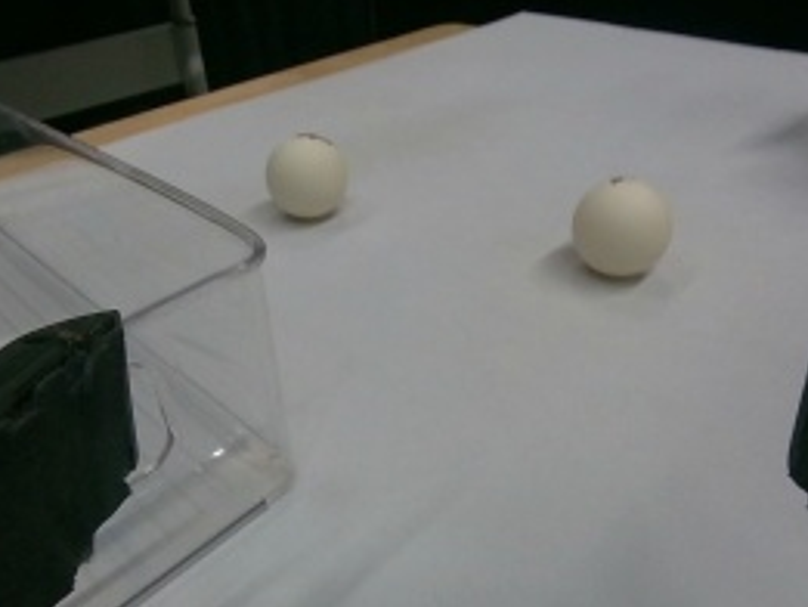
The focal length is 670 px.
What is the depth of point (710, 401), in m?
0.220
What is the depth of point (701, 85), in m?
0.483
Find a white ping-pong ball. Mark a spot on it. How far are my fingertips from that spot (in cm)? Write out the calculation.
Where the fingertips would meet: pixel (460, 355), depth: about 11.2 cm
White ping-pong ball: pixel (620, 215), depth: about 26.0 cm
Forward = object depth - fingertip depth = 26.0 - 11.2 = 14.8 cm
Right of the fingertips: about 7.7 cm
Down from the fingertips: about -4.5 cm
Distance = sqrt(forward^2 + right^2 + down^2) = sqrt(14.8^2 + 7.7^2 + (-4.5)^2) = 17.3 cm
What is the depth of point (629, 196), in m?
0.262
